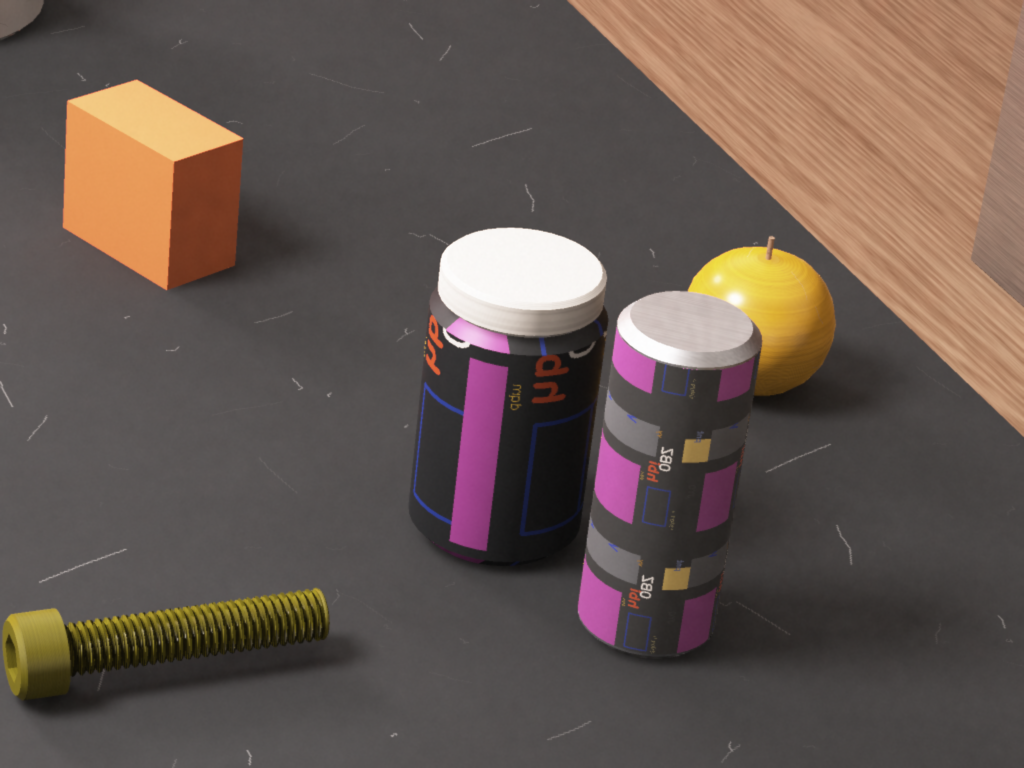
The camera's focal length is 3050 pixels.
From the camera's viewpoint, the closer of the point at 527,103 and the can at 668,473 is the can at 668,473.
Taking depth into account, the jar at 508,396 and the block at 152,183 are 0.27m apart.
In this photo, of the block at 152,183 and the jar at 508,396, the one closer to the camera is the jar.
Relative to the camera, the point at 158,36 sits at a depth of 1.59m.
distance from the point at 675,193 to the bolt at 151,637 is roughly 0.49m
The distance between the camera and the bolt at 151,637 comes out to 1.10m.
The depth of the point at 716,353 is 1.09m.
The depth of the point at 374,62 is 1.59m.
